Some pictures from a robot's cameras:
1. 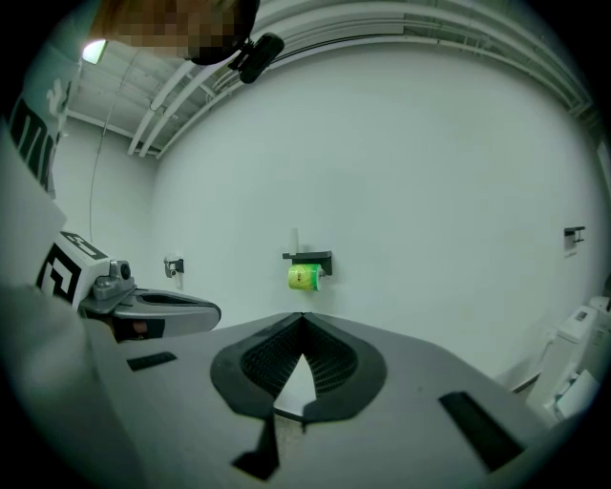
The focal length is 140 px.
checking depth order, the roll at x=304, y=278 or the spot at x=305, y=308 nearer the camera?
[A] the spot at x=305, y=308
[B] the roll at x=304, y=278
B
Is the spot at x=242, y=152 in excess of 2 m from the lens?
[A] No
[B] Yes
A
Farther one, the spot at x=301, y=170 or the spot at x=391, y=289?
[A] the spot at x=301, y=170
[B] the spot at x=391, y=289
A
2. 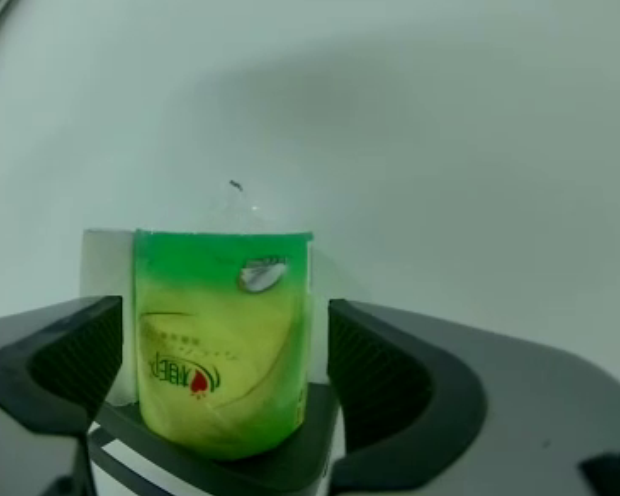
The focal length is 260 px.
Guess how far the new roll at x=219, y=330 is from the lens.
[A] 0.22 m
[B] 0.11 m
B
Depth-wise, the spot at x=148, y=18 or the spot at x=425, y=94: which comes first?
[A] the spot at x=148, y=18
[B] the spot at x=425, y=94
B
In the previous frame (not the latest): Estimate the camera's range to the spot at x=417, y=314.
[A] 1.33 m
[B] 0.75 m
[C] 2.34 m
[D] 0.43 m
D
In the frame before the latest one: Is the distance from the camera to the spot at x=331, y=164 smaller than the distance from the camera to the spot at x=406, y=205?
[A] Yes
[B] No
B
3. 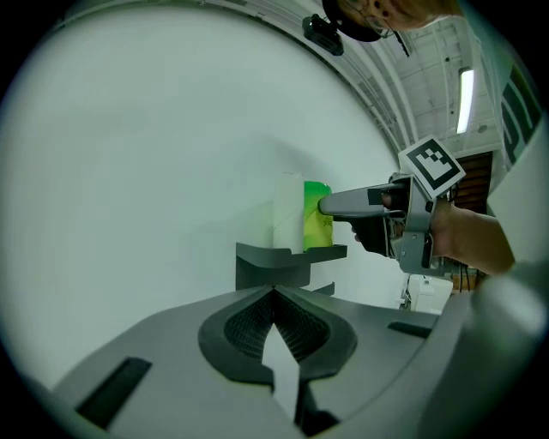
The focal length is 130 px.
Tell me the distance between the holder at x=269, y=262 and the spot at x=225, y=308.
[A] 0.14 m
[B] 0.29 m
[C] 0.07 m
C
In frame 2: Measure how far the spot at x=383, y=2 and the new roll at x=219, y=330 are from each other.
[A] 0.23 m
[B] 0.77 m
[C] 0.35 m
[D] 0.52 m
A
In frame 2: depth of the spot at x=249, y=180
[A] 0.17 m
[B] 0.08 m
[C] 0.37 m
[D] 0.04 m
A
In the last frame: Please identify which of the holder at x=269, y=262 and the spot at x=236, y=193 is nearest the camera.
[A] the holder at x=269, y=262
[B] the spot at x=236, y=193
A
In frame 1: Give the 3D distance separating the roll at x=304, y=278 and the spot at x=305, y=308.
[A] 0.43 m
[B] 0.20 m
B
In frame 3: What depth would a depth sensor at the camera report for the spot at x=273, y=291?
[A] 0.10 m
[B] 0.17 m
A
